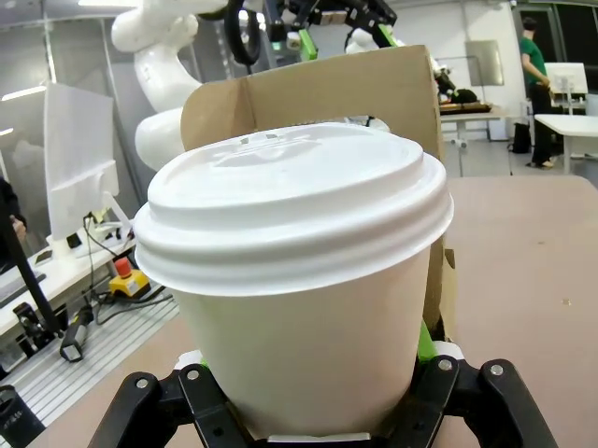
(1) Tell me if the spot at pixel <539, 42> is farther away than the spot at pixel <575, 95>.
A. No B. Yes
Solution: B
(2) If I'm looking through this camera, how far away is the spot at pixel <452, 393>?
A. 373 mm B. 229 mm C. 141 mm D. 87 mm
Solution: D
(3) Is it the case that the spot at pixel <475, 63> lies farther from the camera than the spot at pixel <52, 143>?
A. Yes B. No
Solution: A
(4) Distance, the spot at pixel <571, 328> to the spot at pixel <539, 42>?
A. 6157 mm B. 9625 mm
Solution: A
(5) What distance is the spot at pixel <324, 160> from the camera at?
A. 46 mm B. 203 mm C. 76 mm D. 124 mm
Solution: C
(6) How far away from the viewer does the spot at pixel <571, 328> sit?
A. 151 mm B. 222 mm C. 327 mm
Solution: B
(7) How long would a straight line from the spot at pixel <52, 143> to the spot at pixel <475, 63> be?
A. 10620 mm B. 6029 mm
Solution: B
